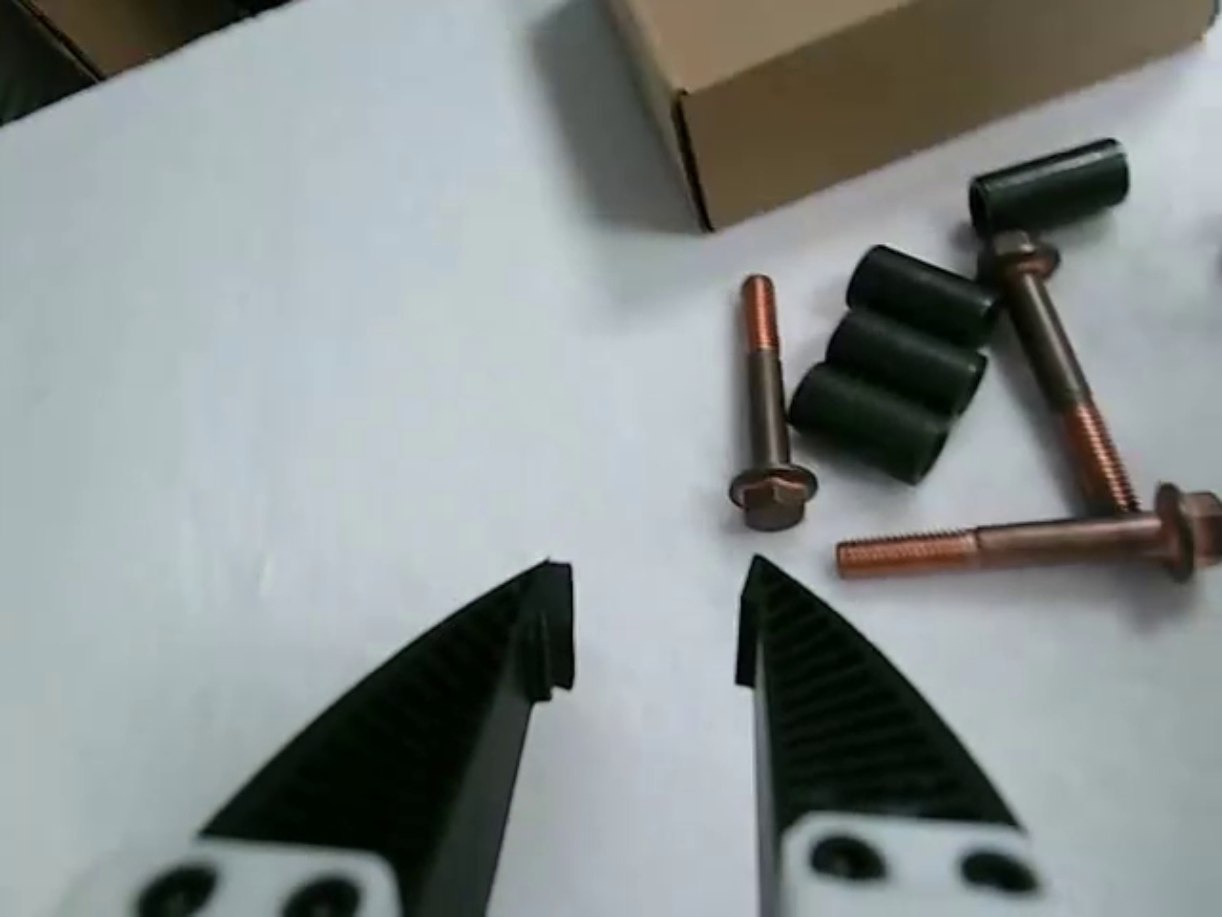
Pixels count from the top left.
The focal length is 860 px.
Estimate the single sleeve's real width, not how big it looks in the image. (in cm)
1.9 cm.
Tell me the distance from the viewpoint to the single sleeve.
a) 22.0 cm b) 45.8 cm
a
